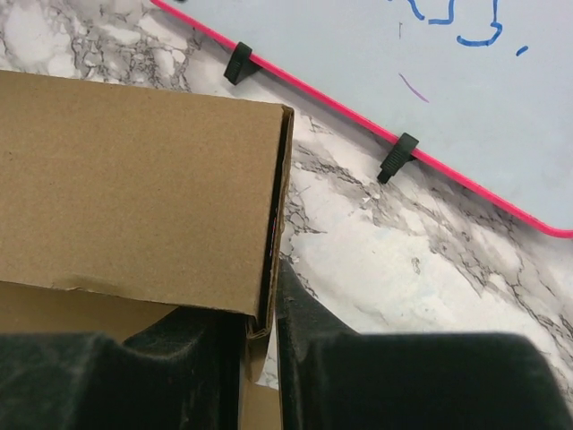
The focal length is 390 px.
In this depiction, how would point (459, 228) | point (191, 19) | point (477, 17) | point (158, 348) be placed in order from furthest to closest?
point (191, 19)
point (459, 228)
point (477, 17)
point (158, 348)

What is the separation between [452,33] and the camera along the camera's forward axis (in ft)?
0.865

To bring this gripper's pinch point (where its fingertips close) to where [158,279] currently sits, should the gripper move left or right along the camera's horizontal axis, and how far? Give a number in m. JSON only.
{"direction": "left", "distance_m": 0.019}

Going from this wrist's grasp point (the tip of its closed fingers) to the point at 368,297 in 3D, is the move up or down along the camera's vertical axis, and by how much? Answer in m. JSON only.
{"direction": "down", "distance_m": 0.038}

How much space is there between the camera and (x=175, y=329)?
0.079m

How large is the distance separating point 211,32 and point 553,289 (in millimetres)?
337

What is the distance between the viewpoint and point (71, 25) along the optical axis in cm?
35.8

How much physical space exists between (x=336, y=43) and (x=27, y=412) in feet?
1.011

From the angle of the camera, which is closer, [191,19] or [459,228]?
[459,228]

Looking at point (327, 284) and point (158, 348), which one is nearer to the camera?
point (158, 348)

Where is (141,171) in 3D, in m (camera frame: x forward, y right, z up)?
(0.094, -0.036, 0.011)

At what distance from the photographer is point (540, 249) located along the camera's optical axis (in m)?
0.299

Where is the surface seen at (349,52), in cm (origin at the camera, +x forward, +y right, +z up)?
(29.3, 4.7, 12.2)

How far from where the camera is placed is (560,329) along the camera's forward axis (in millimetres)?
273

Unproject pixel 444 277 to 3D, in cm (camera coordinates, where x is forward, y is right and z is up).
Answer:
(28.2, 11.4, -4.5)

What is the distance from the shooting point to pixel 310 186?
0.998ft

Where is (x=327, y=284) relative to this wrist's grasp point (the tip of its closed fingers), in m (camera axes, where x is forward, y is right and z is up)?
(0.124, 0.038, -0.029)

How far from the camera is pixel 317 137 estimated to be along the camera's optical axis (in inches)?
12.79

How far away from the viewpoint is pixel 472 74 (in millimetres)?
265

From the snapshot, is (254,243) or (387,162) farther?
(387,162)

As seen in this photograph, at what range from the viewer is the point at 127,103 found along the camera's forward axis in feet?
0.332

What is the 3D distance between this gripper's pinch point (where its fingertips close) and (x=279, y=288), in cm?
4.2

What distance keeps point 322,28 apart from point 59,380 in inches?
12.22

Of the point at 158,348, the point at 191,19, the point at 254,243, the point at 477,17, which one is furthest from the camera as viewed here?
the point at 191,19

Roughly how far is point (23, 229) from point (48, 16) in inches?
14.63

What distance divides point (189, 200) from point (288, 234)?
0.196 meters
